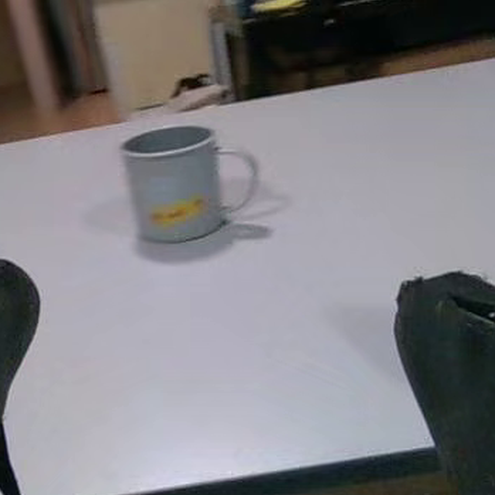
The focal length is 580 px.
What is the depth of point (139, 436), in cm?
28.2
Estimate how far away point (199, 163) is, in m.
0.428
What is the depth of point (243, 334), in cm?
33.9
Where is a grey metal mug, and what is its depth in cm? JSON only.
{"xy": [170, 162], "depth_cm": 41.7}
